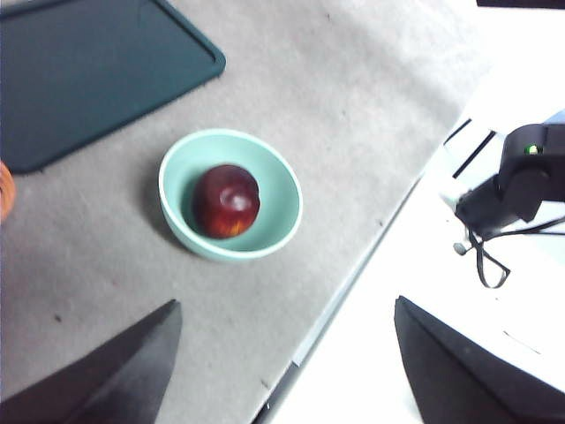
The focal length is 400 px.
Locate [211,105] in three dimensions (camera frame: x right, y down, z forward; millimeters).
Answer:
(-84, -116, 435)

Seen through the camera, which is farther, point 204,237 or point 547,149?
point 547,149

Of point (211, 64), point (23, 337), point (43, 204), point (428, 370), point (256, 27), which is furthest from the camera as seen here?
point (256, 27)

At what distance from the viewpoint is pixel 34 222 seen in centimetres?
30.5

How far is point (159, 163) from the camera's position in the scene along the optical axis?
375mm

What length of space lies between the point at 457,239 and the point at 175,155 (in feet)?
1.15

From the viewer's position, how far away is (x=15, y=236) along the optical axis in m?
0.29

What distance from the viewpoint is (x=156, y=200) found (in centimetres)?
35.6

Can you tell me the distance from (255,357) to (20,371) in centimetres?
16.1

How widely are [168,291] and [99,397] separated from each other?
0.25m

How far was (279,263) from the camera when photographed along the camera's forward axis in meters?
0.38

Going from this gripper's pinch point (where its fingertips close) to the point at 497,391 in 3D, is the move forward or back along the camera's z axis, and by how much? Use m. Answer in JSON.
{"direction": "back", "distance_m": 0.050}

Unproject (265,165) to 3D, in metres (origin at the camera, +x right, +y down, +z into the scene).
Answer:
(-0.022, -0.044, 0.374)

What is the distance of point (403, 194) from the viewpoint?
493mm

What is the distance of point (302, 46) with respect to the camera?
554 mm

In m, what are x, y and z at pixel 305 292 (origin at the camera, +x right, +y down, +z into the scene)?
(0.015, 0.075, 0.372)

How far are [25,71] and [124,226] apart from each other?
0.17 m

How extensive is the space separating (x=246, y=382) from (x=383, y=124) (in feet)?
1.24

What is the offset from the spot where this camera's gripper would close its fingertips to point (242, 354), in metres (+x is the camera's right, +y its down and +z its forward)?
(-0.038, 0.084, 0.198)

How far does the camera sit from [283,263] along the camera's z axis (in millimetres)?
378

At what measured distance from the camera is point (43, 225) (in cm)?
30.7

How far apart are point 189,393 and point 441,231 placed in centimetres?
34.3

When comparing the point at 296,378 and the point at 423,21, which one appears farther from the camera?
the point at 423,21

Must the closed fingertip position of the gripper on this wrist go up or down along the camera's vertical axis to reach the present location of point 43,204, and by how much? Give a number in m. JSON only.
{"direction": "up", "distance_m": 0.036}

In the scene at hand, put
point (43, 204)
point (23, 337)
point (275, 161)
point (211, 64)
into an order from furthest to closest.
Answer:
point (211, 64)
point (275, 161)
point (43, 204)
point (23, 337)

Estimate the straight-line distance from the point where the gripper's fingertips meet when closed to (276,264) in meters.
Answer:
0.25

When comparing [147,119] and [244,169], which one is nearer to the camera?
[244,169]
